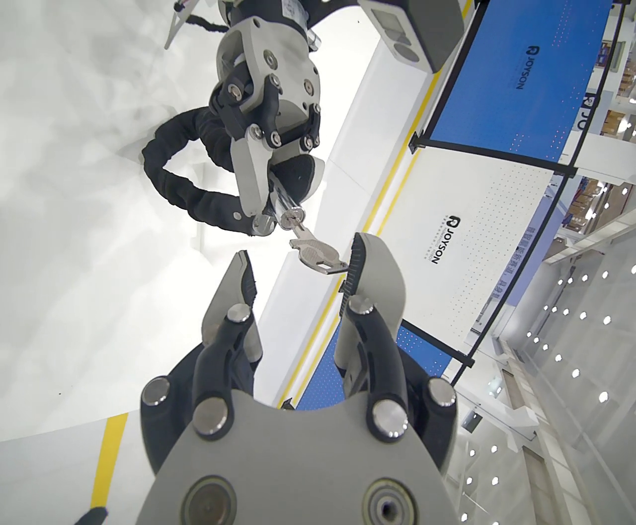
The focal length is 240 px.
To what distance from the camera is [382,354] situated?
0.236 feet

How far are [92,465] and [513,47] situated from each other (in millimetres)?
4181

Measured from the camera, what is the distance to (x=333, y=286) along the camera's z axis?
2.208 meters

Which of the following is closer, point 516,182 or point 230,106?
point 230,106

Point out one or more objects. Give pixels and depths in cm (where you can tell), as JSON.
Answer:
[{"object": "cable lock", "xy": [172, 186]}, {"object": "key", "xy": [315, 254]}, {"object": "keyhole", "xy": [293, 216], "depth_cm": 15.5}]

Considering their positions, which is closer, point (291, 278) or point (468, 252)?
point (291, 278)

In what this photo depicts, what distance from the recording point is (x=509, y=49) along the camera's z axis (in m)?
1.770

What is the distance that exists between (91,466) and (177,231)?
5.704 feet

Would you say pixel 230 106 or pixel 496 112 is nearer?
pixel 230 106

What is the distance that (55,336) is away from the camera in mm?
317

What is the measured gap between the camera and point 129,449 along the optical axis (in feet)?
4.373

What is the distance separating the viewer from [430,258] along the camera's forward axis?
207.7 centimetres

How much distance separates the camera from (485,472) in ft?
15.389

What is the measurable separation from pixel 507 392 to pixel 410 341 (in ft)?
16.678

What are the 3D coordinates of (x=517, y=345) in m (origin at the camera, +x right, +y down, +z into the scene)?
(4.883, 2.106, 5.081)

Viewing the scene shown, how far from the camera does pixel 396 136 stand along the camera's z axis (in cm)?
193.1

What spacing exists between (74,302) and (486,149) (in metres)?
2.582

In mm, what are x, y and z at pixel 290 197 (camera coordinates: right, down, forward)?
(-11, -40, 169)
